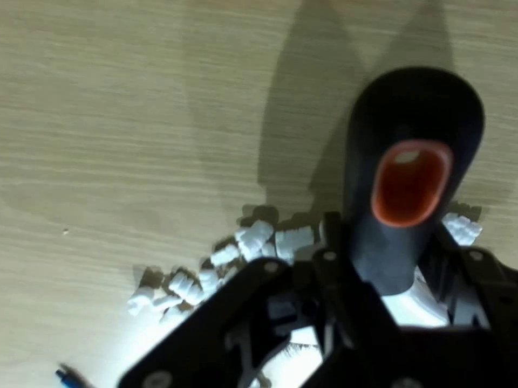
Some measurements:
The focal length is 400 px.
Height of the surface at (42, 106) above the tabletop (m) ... 0.000
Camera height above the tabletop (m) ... 0.294
